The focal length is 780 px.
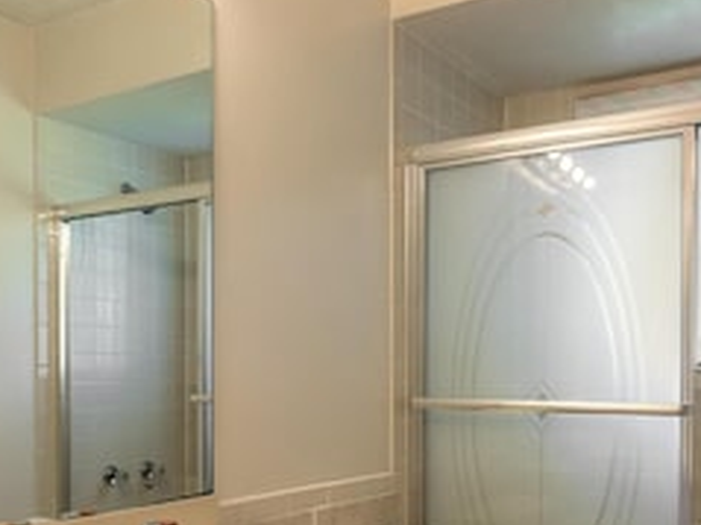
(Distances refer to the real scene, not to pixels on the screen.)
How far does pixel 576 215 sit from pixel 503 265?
25cm

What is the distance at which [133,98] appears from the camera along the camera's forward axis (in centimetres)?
155

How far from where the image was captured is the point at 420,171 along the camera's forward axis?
2.40m

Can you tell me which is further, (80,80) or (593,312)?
(593,312)

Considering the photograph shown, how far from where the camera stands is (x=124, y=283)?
149 cm

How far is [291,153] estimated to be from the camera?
192 centimetres

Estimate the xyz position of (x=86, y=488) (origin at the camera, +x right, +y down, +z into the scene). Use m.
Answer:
(-0.48, 0.41, 1.36)

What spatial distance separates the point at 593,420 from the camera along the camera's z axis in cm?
209

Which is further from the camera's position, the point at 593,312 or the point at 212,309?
the point at 593,312

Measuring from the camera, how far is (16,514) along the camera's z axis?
1.23 meters

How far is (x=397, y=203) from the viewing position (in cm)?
234

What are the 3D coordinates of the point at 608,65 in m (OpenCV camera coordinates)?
(0.88, -0.65, 2.77)

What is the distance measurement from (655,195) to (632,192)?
0.21 feet

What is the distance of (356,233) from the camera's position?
7.03 ft

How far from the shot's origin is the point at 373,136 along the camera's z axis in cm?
226

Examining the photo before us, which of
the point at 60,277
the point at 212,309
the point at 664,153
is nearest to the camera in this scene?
the point at 60,277

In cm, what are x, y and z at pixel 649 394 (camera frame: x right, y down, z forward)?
(79, 36, 201)

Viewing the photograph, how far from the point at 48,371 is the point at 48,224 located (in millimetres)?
255

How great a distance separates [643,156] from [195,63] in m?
1.18

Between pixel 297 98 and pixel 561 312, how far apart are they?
3.04 ft

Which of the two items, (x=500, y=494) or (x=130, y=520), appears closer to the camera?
(x=130, y=520)

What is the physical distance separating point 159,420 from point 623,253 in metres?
1.30

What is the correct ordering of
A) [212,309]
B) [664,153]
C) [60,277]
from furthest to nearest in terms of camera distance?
[664,153]
[212,309]
[60,277]
